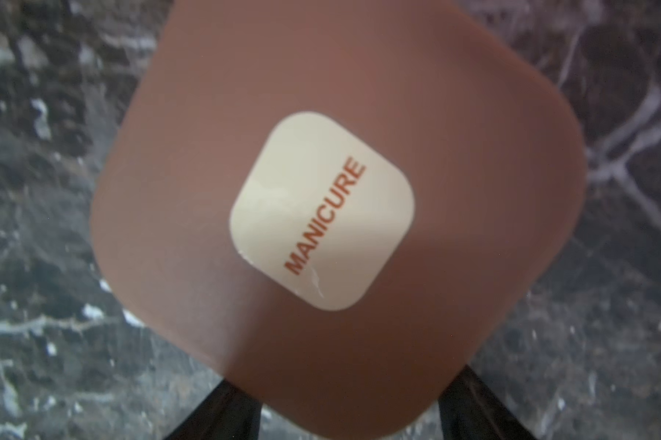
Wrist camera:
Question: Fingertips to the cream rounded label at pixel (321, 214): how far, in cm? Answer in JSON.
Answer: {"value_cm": 6}

